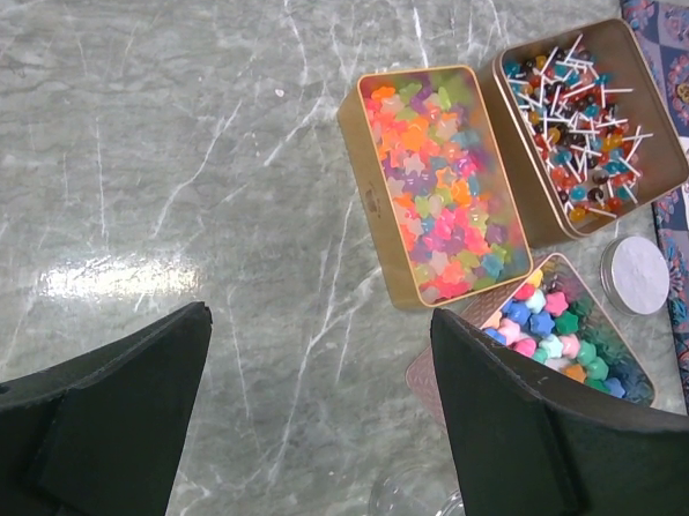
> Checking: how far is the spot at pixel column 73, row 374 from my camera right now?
I'd estimate 85 mm.
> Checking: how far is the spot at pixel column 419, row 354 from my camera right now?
I'd estimate 390 mm.
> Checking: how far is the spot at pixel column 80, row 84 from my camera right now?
I'd estimate 330 mm.
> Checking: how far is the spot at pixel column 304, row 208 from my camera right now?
I'd estimate 374 mm.
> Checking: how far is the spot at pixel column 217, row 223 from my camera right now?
I'd estimate 349 mm.
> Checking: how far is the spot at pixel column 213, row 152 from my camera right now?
I'd estimate 356 mm.
